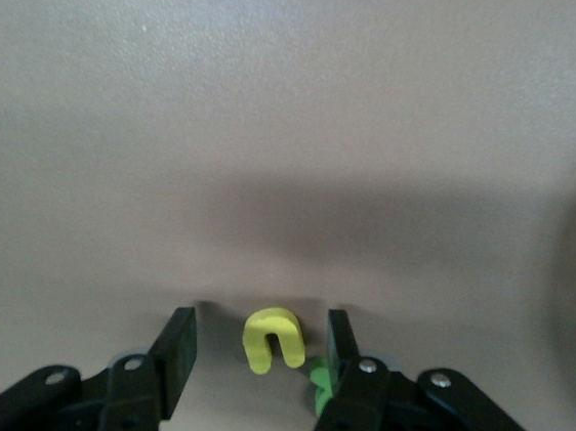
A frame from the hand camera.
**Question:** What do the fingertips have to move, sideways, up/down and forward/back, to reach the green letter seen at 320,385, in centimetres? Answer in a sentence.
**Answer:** The displacement from the fingertips to the green letter seen at 320,385 in the end-effector frame is 2.3 centimetres to the right, 2.1 centimetres down and 0.5 centimetres back.

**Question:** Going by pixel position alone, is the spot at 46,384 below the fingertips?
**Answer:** Yes.

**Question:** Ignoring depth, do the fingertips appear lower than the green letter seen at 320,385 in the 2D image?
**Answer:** No.

